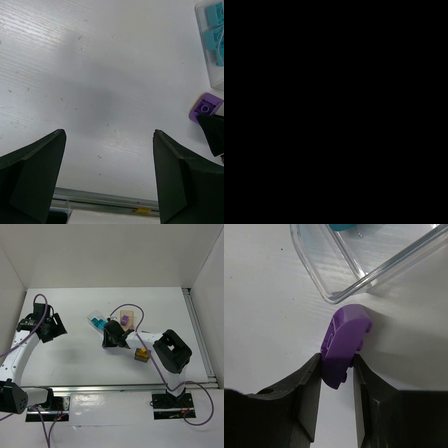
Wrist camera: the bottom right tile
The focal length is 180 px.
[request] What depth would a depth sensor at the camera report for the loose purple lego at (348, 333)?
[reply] 12.5 cm.
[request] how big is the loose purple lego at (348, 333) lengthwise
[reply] Around 6.5 cm, longest side.
